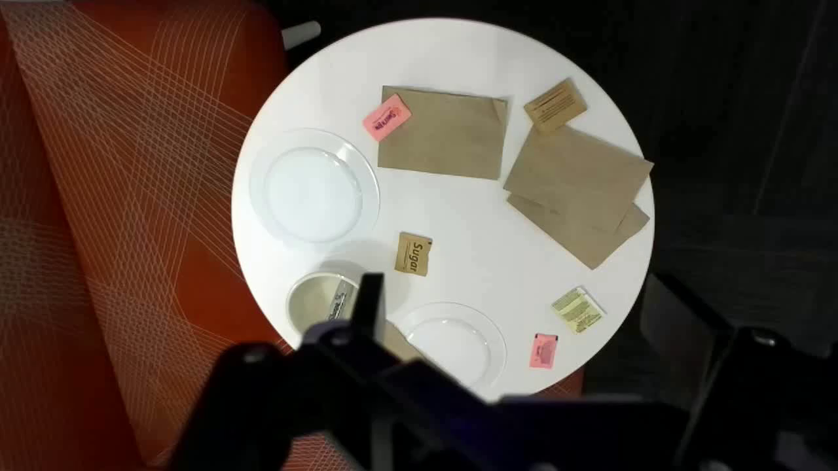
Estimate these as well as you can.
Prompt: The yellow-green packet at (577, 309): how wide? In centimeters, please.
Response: 5 centimeters

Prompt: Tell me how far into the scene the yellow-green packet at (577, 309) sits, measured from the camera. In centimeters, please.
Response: 72 centimeters

